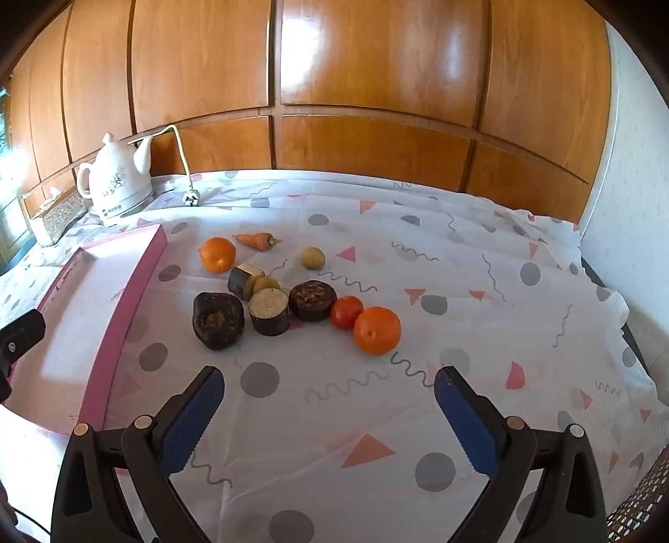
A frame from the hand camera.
(1) Depth estimate for the small red tomato at (346, 312), please. Roughly is fine.
Solution: 22 cm from the camera.
(2) Do you think the spot at pixel (345, 478) or the spotted cloth at (460, 259) is closer to the camera?
Solution: The spot at pixel (345, 478).
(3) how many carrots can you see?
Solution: there's just one carrot.
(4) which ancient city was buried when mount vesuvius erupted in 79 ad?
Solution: pompeii
(5) Is the spot at pixel (478, 377) less than 40 cm away from where the picture was taken? Reply YES or NO.
Solution: YES
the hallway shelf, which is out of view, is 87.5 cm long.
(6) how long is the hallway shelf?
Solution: 87.5 cm
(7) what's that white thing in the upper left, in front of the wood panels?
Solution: it's a white kettle with a floral design on it.
(8) which of the big orange at (376, 330) and the small yellow fruit at (313, 258) does the camera see from farther away
Solution: It's the small yellow fruit.
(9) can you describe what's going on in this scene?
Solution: a robot gripper is reaching over a surface covered with a patterned white cloth, where some fruit and vegetables are grouped together. there's a pink-edged tray on the left, and curved wooden panels run along the back.
